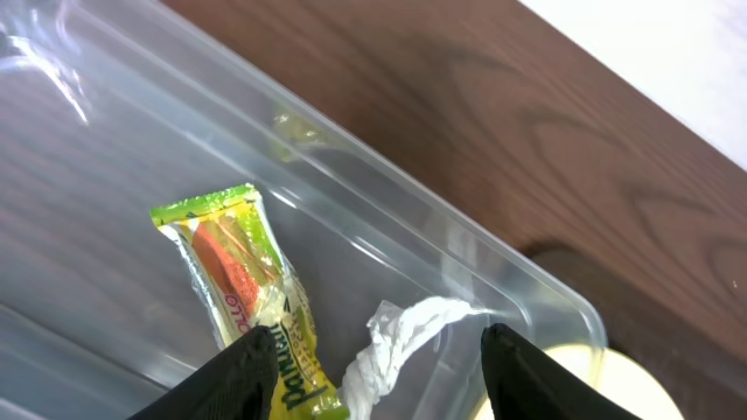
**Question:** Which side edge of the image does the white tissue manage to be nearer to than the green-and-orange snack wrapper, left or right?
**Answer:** right

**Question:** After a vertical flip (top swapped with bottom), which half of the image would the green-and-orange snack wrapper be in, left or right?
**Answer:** left

